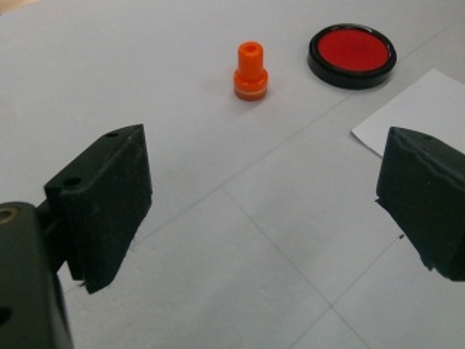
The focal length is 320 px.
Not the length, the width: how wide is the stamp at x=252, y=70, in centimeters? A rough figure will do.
2 centimeters
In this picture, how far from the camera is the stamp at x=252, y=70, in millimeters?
217 millimeters
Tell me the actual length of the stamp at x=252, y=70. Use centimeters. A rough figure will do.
4 centimeters
